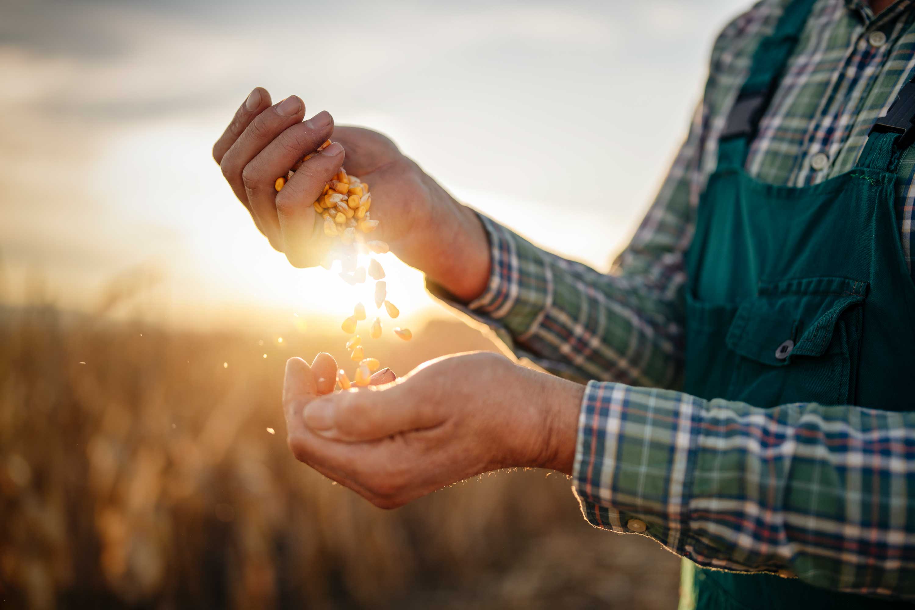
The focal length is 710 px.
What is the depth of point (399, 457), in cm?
39.3
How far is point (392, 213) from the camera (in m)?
0.533
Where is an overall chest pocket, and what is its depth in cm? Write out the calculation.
Position in the image: (797, 342)
Edges: (729, 393), (866, 291)
Apparent size = sqrt((866 - 729)^2 + (393 - 291)^2) = 171 px
Real size ≈ 11.4 cm
Depth = focal length * real size / apparent size = 710 * 11.4 / 171 = 47.3 cm
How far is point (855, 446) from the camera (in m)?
0.359
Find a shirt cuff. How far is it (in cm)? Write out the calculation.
Position in the image: (636, 460)
Edges: (625, 385), (649, 535)
Apparent size = sqrt((649 - 625)^2 + (535 - 385)^2) = 152 px
Real size ≈ 8.3 cm
Depth = focal length * real size / apparent size = 710 * 8.3 / 152 = 38.8 cm
